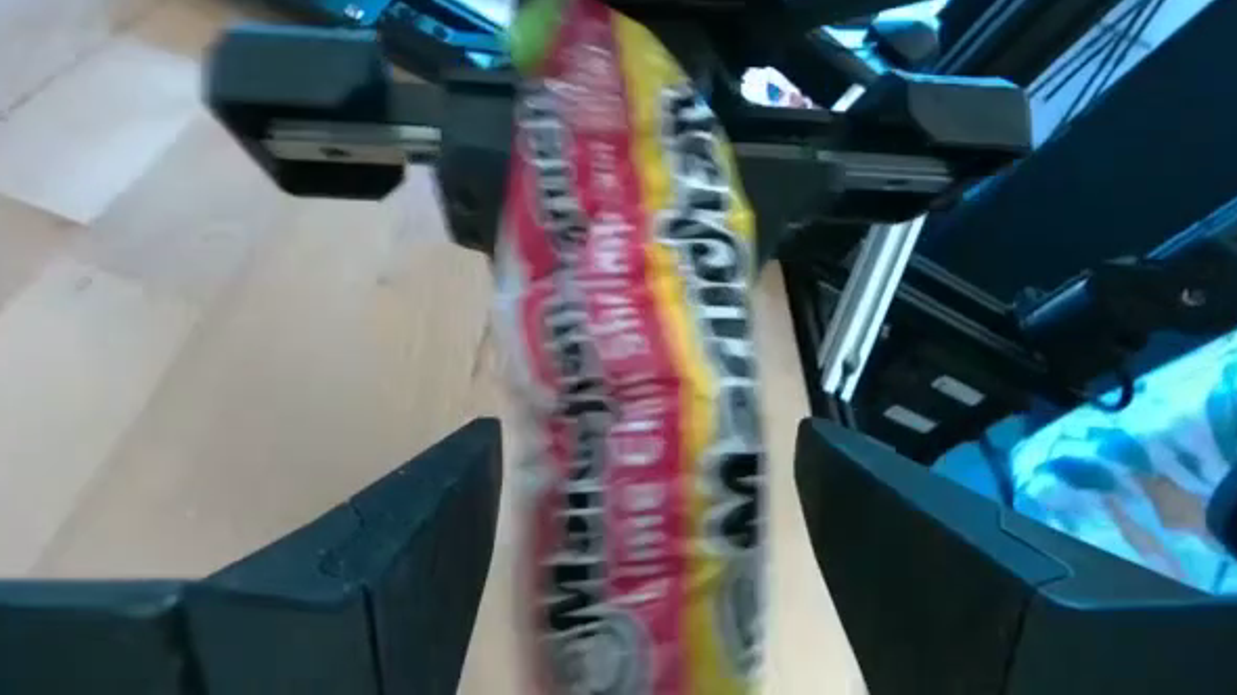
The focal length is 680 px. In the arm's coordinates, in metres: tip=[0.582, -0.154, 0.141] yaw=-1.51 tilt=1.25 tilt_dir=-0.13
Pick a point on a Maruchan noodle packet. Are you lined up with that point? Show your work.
Maruchan noodle packet: pixel (628, 340)
Where the gripper would land if lowered straight down: (646, 443)
Error right in the picture ~ -0.009 m
Error up in the picture ~ 0.010 m
Picture right, in the arm's axes = (cos(yaw), sin(yaw)) = (cos(-1.51), sin(-1.51)) = (0.061, -0.998)
Picture up, in the arm's axes = (-sin(yaw), cos(yaw)) = (0.998, 0.061)
Move = error right * picture right + error up * picture up = -0.009 * (0.061, -0.998) + 0.010 * (0.998, 0.061) = (0.009, 0.010) m
Target = tip + move = (0.582, -0.154) + (0.009, 0.010) = (0.591, -0.144) m
Distance to move = sqrt(0.009**2 + 0.010**2) = 0.013 m
Lined up (within 0.02 m)? 0.013 < 0.02, so yes
